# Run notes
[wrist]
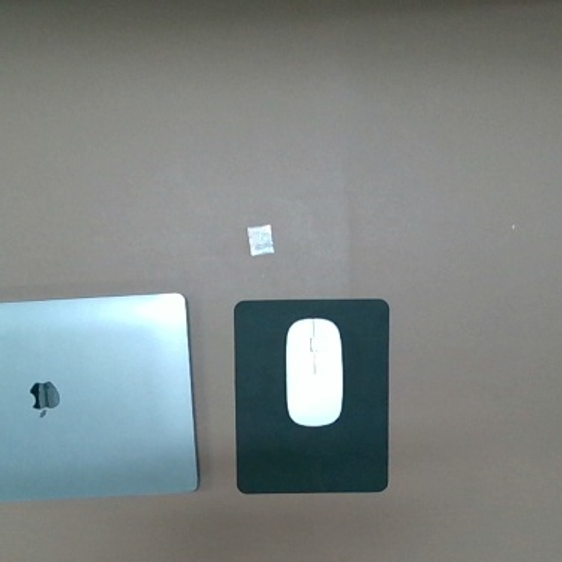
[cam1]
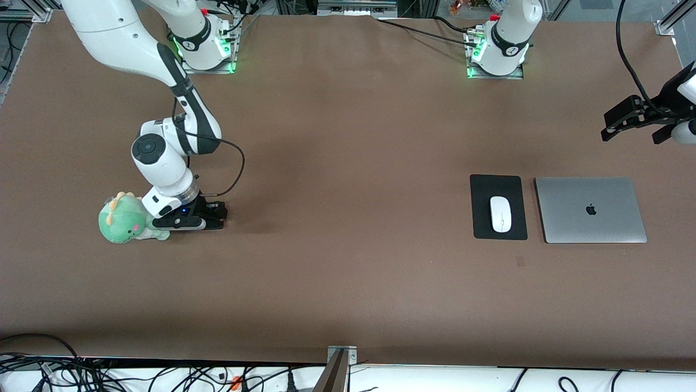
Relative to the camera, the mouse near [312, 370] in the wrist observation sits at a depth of 613 mm.
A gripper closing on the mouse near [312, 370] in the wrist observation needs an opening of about 58 mm.
